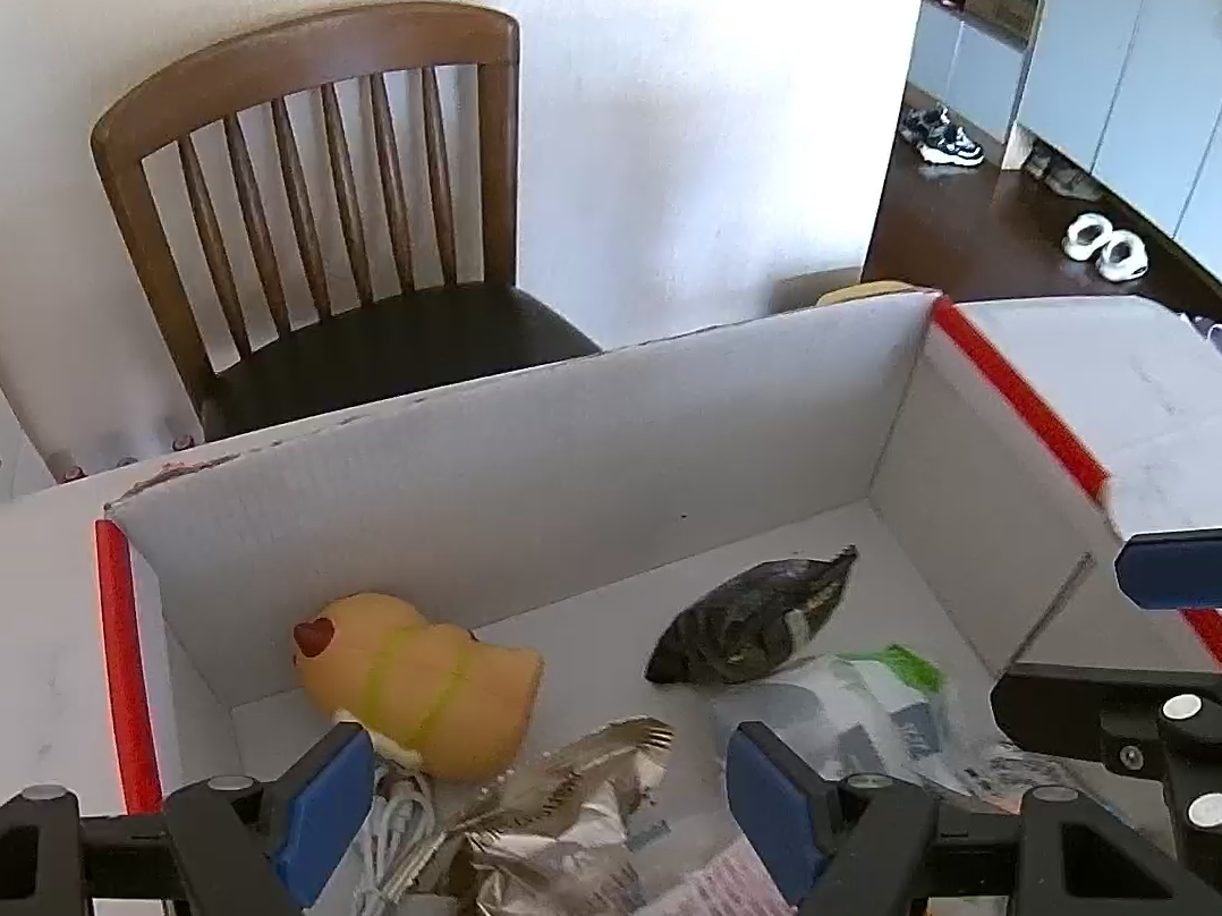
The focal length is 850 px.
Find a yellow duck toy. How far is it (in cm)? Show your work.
Location: (425, 678)
Edge pixels: (292, 639), (527, 730)
Apparent span = √((527 - 292)² + (730 - 639)²) = 252 px
Actual span ≈ 7.4 cm
Depth = focal length · actual span / apparent span = 850 · 7.4 / 252 = 25.0 cm
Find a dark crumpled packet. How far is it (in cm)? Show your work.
Location: (754, 621)
Edge pixels: (729, 578), (784, 668)
Apparent span = √((784 - 729)² + (668 - 578)²) = 105 px
Actual span ≈ 3.2 cm
Depth = focal length · actual span / apparent span = 850 · 3.2 / 105 = 25.9 cm
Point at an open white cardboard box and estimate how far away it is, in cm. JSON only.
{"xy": [561, 463], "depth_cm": 25.7}
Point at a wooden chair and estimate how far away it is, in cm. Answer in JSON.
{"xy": [334, 202], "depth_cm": 86.8}
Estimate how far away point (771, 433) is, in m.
0.284
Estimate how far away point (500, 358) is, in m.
0.903
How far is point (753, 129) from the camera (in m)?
1.017
